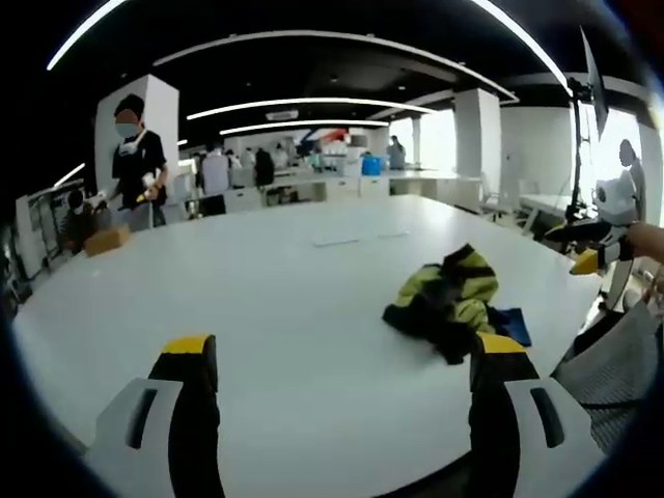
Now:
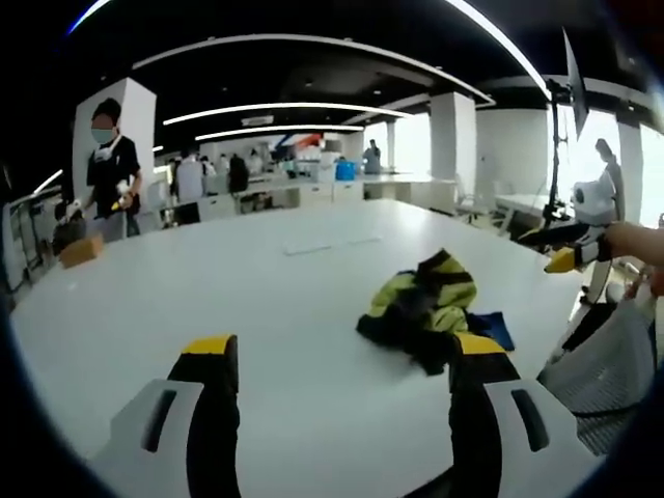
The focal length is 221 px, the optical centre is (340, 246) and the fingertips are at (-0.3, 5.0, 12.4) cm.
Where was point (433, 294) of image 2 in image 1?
[457, 286]
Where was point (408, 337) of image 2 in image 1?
[431, 328]
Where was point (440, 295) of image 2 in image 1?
[463, 288]
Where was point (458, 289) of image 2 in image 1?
[480, 283]
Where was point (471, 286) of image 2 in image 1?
[493, 281]
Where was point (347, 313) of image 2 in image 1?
[373, 304]
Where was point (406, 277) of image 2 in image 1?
[431, 270]
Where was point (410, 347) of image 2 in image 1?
[433, 337]
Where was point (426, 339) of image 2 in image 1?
[449, 331]
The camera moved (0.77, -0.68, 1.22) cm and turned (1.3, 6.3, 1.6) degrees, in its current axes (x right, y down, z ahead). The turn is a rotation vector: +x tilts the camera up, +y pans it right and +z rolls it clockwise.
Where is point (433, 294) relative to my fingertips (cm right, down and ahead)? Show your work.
Same point in image 1: (457, 286)
Lens distortion: too large to triangulate
Depth ≈ 29.0 cm
Right of the camera ≈ 13.2 cm
Down from the camera ≈ 6.9 cm
From the fingertips = (right, down, depth) - fingertips = (13.2, 6.9, 29.0) - (-0.3, 5.0, 12.4) = (13.5, 1.9, 16.6) cm
Would closing now pinch that exact spot? no
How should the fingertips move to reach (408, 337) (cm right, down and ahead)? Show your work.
Same point in image 1: (431, 328)
Lens distortion: too large to triangulate
Depth ≈ 26.9 cm
Right of the camera ≈ 9.1 cm
Down from the camera ≈ 12.3 cm
From the fingertips = (right, down, depth) - fingertips = (9.1, 12.3, 26.9) - (-0.3, 5.0, 12.4) = (9.4, 7.3, 14.5) cm
Would closing now pinch that exact spot? no
